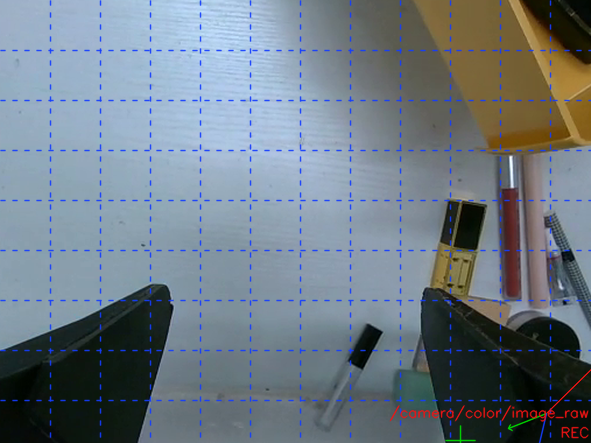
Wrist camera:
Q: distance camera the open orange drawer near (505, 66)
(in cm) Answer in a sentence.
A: It's about 20.0 centimetres away.
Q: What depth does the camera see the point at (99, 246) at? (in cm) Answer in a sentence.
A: It's about 33.1 centimetres away.
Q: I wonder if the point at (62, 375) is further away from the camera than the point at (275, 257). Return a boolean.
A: False
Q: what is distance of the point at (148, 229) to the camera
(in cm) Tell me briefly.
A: Around 33.4 centimetres.
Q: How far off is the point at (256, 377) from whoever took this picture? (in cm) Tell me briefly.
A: Around 35.5 centimetres.
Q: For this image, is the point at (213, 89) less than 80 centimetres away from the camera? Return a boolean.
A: True
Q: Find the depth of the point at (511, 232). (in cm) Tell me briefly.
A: Depth: 35.8 centimetres.
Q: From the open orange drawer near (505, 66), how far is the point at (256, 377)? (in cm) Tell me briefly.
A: Roughly 27.4 centimetres.
